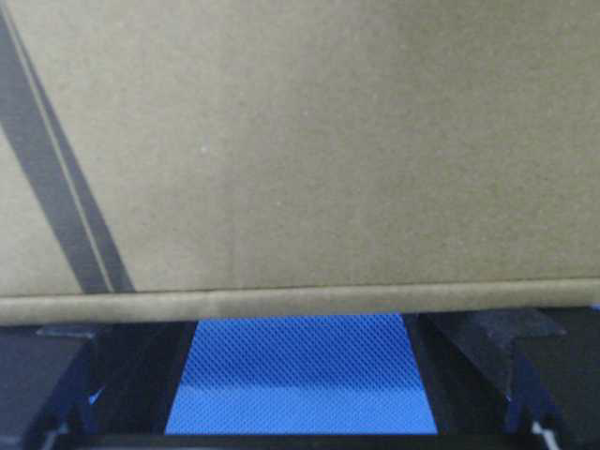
[request] Tell me the distance from the viewpoint to pixel (100, 306). Give it in cm. No need to be exact. Digits only.
[reply] 9
[request] Roughly how far is pixel (330, 344) from pixel (128, 345) in the actual scene? Give it in cm. No need to be exact. Digits only.
[reply] 10
[request] Please tell me the depth of pixel (357, 199) as seen from the camera. Give it in cm. No need to be exact. Digits only.
[reply] 9
[request] I'd like to know which is nearer the camera: pixel (147, 164) or pixel (330, 344).
[reply] pixel (147, 164)
[request] Pixel (212, 310) is how far from the camera? Give it in cm. No need to be exact. Digits only.
[reply] 9
